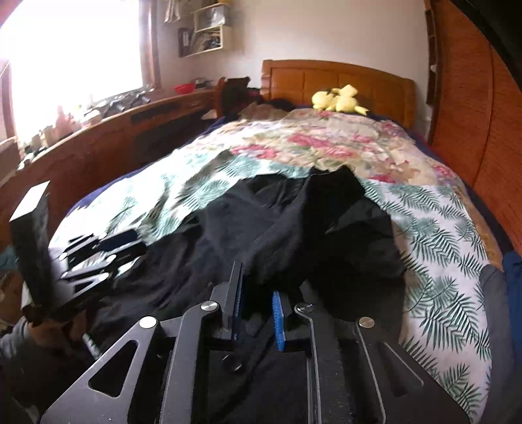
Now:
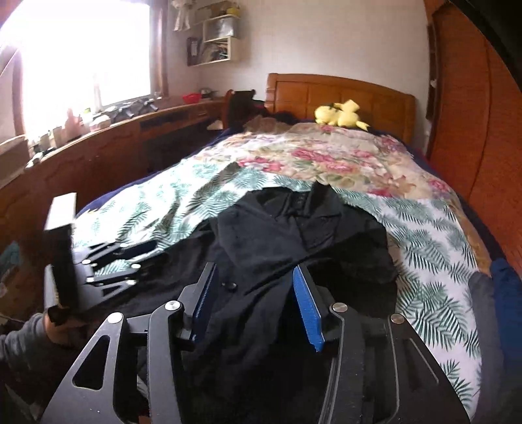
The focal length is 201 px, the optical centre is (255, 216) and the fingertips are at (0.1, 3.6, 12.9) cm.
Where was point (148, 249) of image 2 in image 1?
[126, 241]
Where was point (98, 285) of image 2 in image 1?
[70, 281]
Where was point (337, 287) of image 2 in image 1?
[340, 282]
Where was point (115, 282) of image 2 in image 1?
[87, 277]
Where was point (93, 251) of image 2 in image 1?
[71, 245]
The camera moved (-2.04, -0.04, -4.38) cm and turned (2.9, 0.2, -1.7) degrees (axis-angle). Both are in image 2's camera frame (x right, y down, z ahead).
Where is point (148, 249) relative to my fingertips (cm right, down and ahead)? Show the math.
Same point in image 1: (126, 241)
Lens distortion: too large to triangulate
Depth by eye ≈ 24.9 cm
Right of the camera ≈ -15.0 cm
Down from the camera ≈ 4.7 cm
From the fingertips = (right, down, depth) - fingertips = (-15.0, 4.7, 24.9) - (0.1, 3.6, 12.9) = (-15.1, 1.1, 12.0) cm
Is that point where the fingertips would close? no
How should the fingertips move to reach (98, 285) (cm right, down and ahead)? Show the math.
Same point in image 1: (70, 281)
Lens distortion: too large to triangulate
Depth by eye ≈ 15.8 cm
Right of the camera ≈ -17.1 cm
Down from the camera ≈ 7.5 cm
From the fingertips = (right, down, depth) - fingertips = (-17.1, 7.5, 15.8) - (0.1, 3.6, 12.9) = (-17.2, 3.9, 2.9) cm
Is that point where the fingertips would close? no
